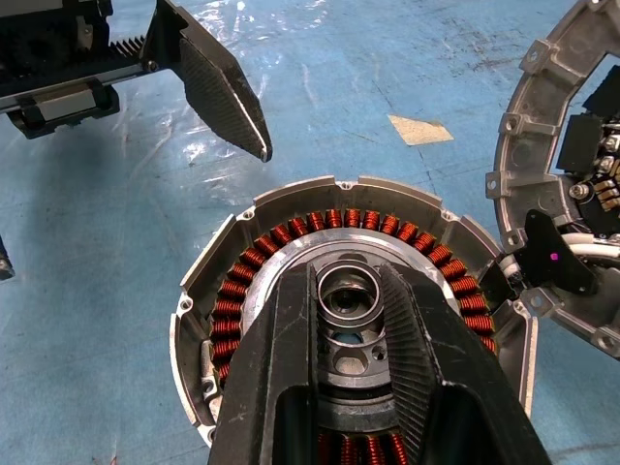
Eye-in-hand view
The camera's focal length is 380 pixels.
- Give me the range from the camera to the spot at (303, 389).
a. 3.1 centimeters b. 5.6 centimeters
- b. 5.6 centimeters
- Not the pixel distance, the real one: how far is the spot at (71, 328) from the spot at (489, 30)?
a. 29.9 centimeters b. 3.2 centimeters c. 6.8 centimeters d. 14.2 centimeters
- a. 29.9 centimeters
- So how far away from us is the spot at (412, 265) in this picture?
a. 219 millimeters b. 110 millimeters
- b. 110 millimeters
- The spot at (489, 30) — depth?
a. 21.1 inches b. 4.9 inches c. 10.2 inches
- c. 10.2 inches
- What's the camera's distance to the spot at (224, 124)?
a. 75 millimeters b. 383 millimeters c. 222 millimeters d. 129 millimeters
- d. 129 millimeters
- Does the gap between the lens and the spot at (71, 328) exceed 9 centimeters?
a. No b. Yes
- b. Yes
